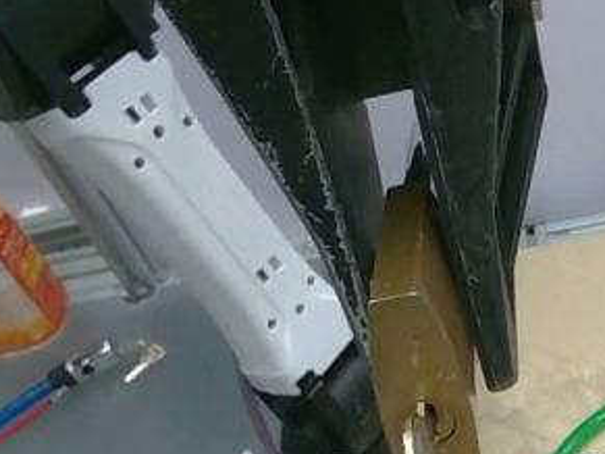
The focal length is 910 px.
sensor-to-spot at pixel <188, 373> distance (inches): 31.1
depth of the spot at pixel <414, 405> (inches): 6.3
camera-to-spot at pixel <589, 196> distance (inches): 31.7
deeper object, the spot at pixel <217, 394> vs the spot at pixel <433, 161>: spot at pixel <217, 394>
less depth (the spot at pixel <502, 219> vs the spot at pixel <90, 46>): spot at pixel <502, 219>
